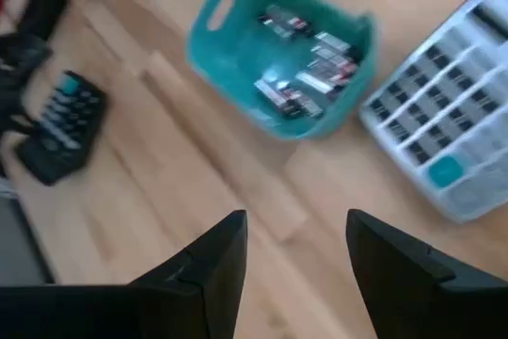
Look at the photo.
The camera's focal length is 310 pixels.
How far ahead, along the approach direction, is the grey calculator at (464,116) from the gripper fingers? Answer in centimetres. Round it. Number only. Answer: 11
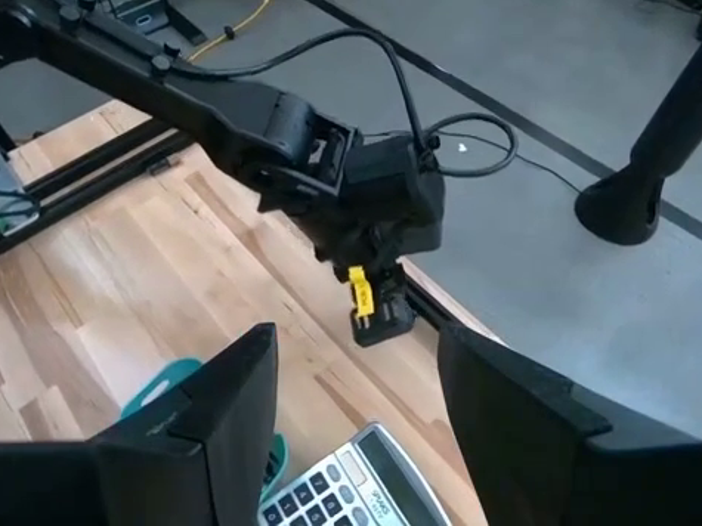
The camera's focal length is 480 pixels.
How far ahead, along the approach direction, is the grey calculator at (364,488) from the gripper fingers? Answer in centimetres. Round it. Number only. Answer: 23
